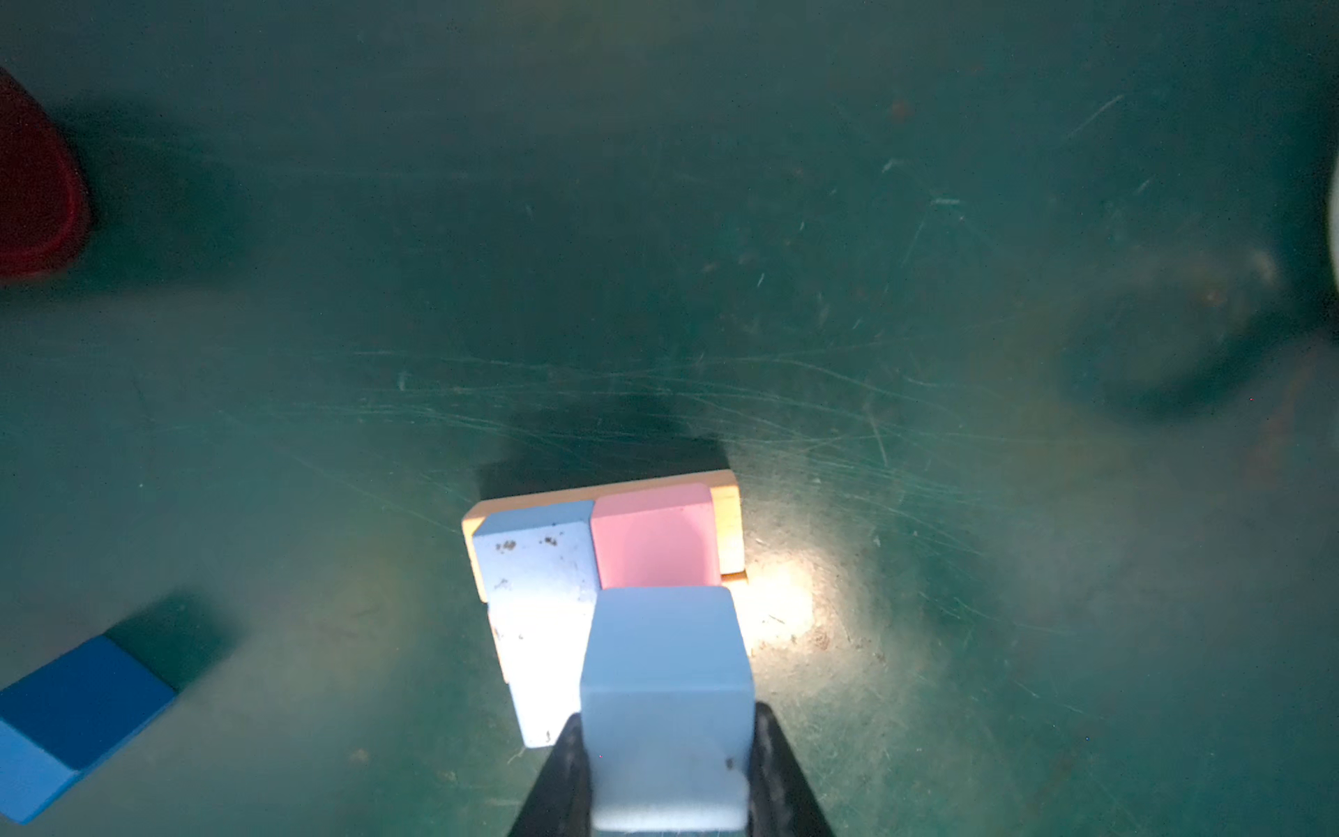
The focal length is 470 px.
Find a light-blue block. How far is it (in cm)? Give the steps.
Pixel: (667, 675)
Endpoints: (582, 711), (754, 707)
Size in pixels = sqrt((754 - 582)**2 + (711 - 707)**2) = 172 px
Actual size ~ 2.9 cm
Depth = focal length * actual size / size in pixels = 470 * 2.9 / 172 = 7.9 cm
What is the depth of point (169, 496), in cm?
14.0
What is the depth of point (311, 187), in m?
0.12
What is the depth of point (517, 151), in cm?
11.5
